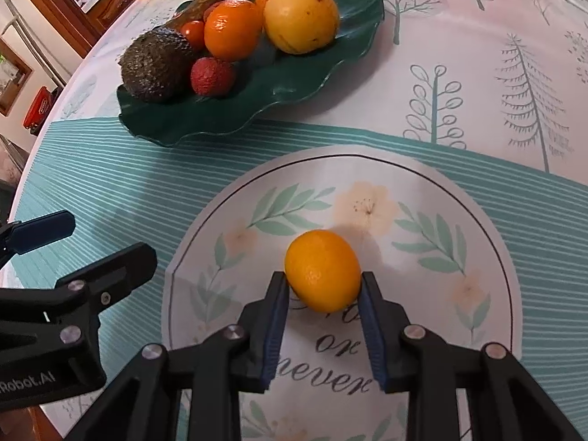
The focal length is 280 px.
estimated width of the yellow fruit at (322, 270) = 2.9cm.
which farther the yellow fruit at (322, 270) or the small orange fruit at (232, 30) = The small orange fruit.
